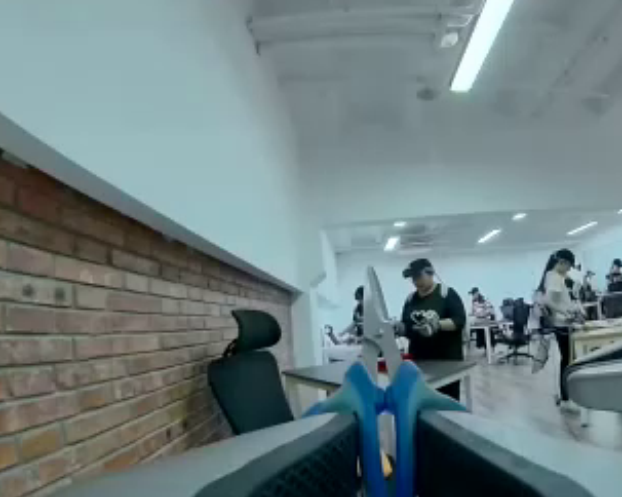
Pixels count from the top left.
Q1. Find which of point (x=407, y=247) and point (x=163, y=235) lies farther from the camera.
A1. point (x=407, y=247)

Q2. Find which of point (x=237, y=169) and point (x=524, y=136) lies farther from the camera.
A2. point (x=524, y=136)

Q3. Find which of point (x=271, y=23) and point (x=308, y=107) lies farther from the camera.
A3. point (x=308, y=107)

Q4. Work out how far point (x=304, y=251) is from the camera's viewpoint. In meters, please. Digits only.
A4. 3.3

